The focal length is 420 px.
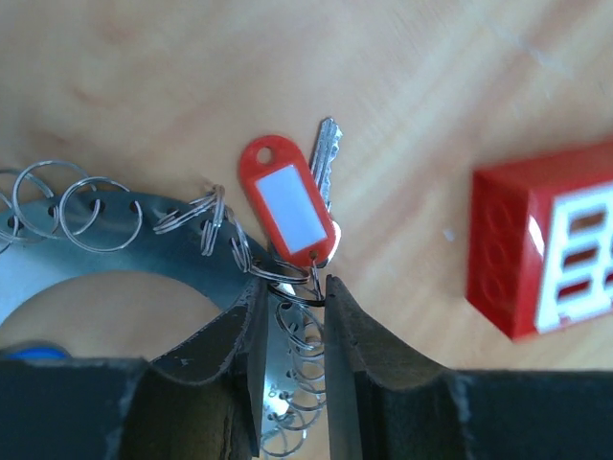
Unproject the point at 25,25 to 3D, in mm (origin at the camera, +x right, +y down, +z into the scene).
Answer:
(-73, -53, 106)

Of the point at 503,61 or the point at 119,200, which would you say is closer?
the point at 119,200

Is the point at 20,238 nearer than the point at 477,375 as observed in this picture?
No

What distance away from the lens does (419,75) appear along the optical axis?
0.462 ft

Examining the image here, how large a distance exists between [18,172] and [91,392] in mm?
113

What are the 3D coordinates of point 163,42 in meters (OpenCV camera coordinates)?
(-0.040, -0.053, 0.116)

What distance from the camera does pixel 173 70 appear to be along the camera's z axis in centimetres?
12.0

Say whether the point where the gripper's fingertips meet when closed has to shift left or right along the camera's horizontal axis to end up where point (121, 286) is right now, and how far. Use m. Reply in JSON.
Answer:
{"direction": "left", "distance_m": 0.060}

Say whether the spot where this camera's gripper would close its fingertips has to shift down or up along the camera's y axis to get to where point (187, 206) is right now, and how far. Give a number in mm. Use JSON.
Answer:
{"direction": "up", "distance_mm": 27}

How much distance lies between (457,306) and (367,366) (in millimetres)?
131

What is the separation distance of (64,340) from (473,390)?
14.9cm

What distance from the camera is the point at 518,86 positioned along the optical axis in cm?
15.3

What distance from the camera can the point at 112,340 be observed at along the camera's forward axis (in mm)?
149

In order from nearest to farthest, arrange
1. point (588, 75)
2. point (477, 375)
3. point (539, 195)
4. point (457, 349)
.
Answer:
point (477, 375) < point (539, 195) < point (588, 75) < point (457, 349)

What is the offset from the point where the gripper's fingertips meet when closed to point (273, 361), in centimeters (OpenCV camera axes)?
(-1.0, 3.4, 1.8)

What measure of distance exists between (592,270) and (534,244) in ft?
0.104

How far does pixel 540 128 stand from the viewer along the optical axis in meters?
0.163

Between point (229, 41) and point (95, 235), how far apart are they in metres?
0.072

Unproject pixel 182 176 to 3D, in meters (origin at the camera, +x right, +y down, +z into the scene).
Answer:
(-0.040, -0.017, 0.133)

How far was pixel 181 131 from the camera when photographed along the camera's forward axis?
0.417 ft

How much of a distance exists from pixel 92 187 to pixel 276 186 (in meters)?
0.057

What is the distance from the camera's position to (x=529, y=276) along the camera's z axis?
14.9cm

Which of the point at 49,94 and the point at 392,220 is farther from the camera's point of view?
the point at 392,220

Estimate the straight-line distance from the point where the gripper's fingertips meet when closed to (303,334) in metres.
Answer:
0.029

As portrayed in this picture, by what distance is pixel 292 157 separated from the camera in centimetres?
13.8

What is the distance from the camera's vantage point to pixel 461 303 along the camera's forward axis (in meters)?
0.190

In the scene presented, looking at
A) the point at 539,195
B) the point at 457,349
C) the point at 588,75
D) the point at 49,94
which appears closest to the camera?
the point at 49,94
